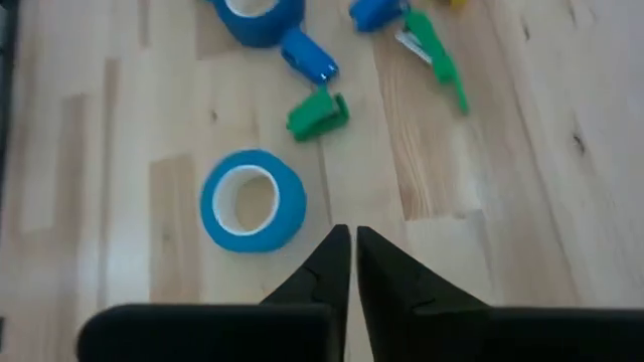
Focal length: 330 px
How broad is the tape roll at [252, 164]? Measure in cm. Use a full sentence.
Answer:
To grasp the tape roll at [252, 164], the gripper must open about 6.5 cm.
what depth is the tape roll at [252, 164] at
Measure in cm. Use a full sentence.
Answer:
From where the picture was taken, the tape roll at [252, 164] is about 20.0 cm away.
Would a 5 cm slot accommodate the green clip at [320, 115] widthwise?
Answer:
Yes.
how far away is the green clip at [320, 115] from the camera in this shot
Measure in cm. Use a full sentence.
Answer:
The camera sees the green clip at [320, 115] at a depth of 20.0 cm.
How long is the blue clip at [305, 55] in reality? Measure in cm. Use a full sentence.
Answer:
At its longest, the blue clip at [305, 55] measures roughly 4.1 cm.
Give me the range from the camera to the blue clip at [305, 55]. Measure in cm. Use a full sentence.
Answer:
The range from the camera to the blue clip at [305, 55] is 21.1 cm.
